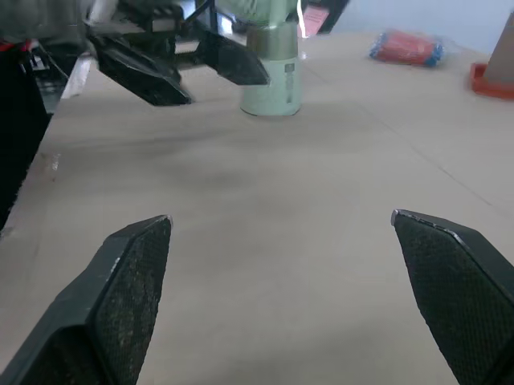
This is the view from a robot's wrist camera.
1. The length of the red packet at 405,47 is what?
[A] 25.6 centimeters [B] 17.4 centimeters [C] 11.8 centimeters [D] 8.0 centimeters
[C]
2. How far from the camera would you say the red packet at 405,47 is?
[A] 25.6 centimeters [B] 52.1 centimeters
[B]
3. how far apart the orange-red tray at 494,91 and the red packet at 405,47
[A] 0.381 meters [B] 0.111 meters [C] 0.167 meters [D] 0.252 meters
[C]
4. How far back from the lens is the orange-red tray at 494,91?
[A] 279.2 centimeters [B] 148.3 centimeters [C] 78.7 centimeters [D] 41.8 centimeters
[D]
